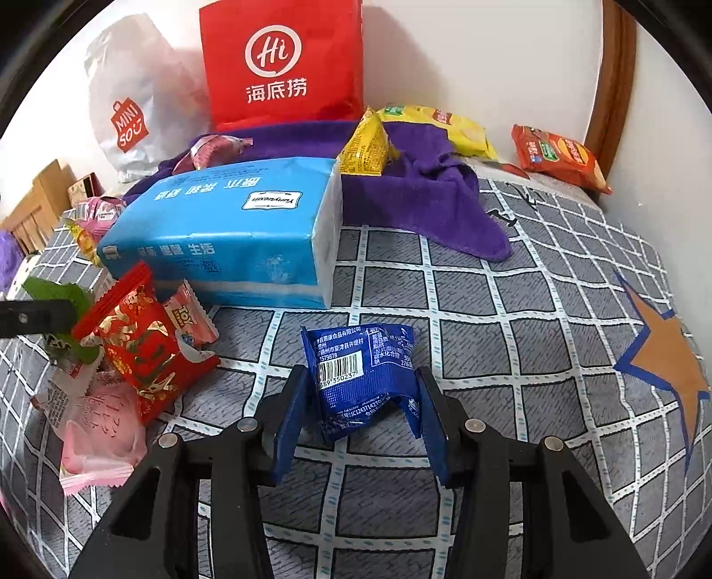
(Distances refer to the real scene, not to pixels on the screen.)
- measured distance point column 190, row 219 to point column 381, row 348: 11.1 cm.
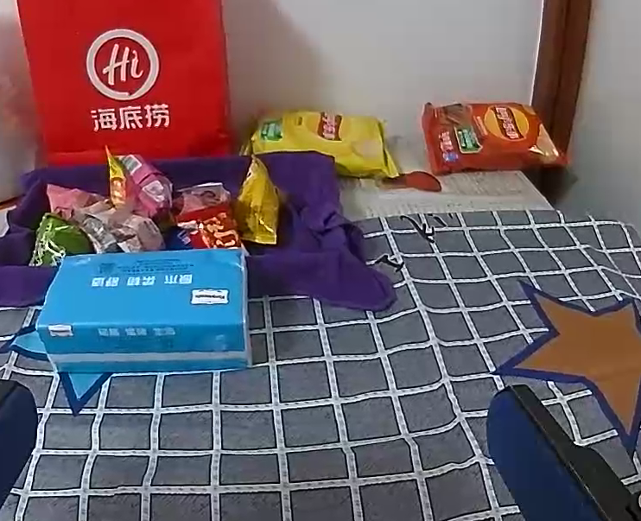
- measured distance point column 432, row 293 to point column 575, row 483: 39.0 cm.
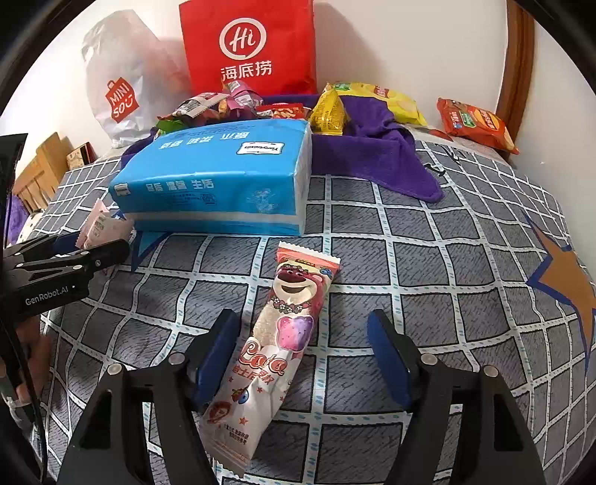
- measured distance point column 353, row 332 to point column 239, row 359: 6.0 cm.
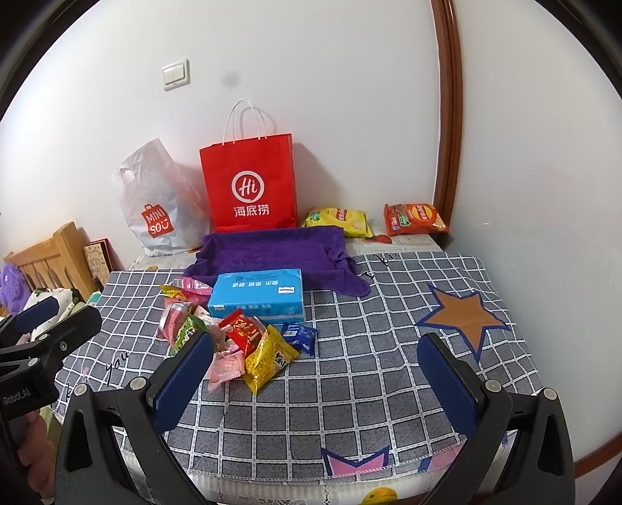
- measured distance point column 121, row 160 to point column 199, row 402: 77.9 cm.
